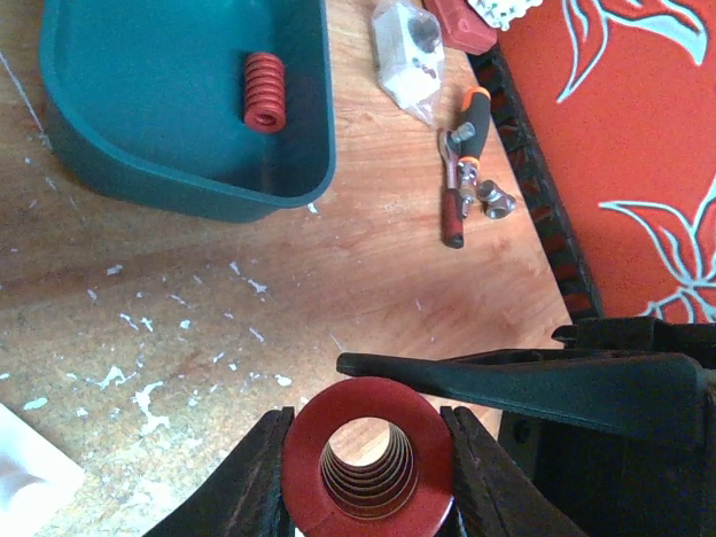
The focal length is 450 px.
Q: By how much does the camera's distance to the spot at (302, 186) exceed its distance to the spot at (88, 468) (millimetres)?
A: 82 mm.
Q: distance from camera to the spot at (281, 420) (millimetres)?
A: 83 mm.
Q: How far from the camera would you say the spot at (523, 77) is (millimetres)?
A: 677 mm.
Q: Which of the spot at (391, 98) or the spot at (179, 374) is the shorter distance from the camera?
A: The spot at (179, 374).
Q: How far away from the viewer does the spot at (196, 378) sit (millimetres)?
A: 264 mm.
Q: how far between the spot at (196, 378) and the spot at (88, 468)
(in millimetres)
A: 68 mm.
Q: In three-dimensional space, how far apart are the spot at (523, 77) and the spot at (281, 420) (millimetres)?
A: 725 mm.
